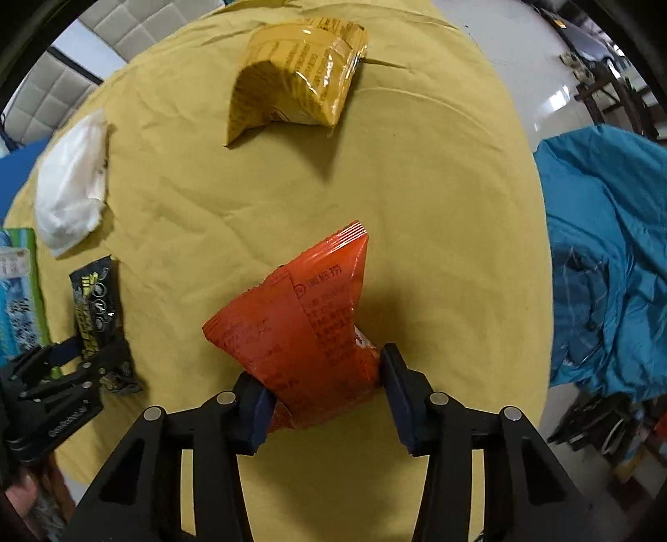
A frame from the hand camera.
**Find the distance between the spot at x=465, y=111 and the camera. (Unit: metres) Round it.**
0.10 m

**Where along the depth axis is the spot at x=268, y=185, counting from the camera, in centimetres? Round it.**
12 cm

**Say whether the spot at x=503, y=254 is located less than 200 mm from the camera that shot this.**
yep

